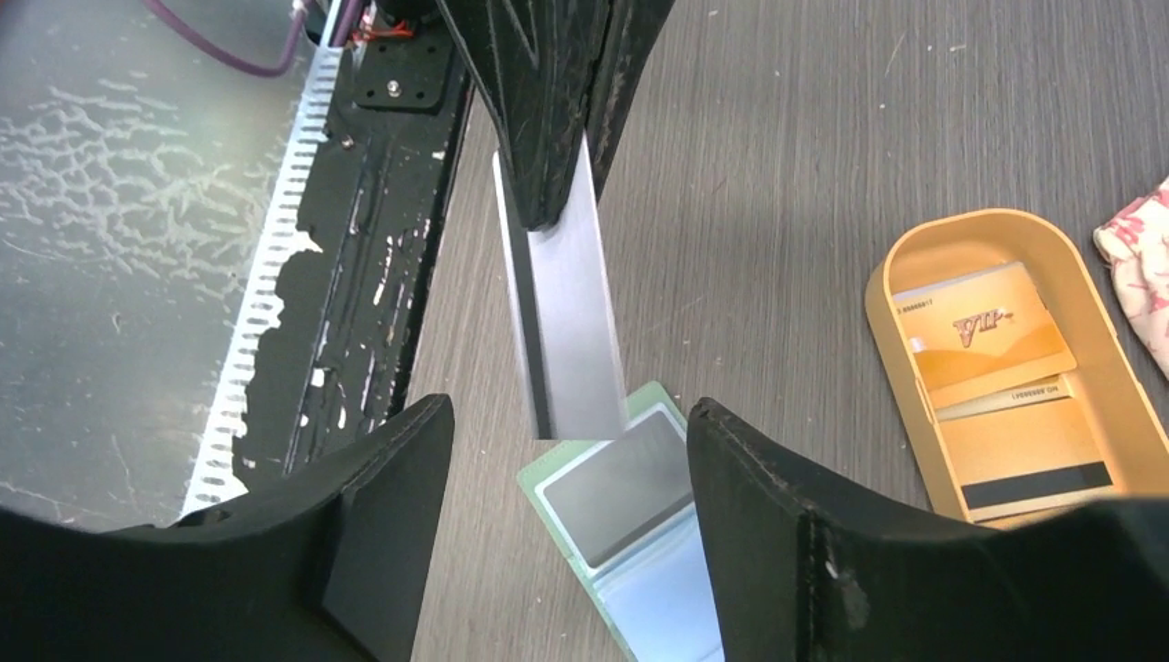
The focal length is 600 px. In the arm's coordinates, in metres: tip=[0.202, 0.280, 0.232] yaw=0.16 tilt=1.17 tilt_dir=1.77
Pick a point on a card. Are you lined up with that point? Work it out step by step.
Card: pixel (984, 337)
Spot straight below the gripper: (565, 410)
Offset right in the image ≈ 0.217 m
Offset up in the image ≈ 0.070 m
Image right, in the arm's axes = (cos(yaw), sin(yaw)) = (cos(0.16), sin(0.16)) = (0.987, 0.159)
Image up, in the arm's axes = (-sin(yaw), cos(yaw)) = (-0.159, 0.987)
Move = offset right × image right + offset up × image up = 0.217 × (0.987, 0.159) + 0.070 × (-0.159, 0.987) = (0.203, 0.104) m
Goal = tip + move = (0.202, 0.280) + (0.203, 0.104) = (0.405, 0.384) m
Distance to move = √(0.203² + 0.104²) = 0.228 m
Lined up (within 0.02 m)? 0.228 ≥ 0.02, so no
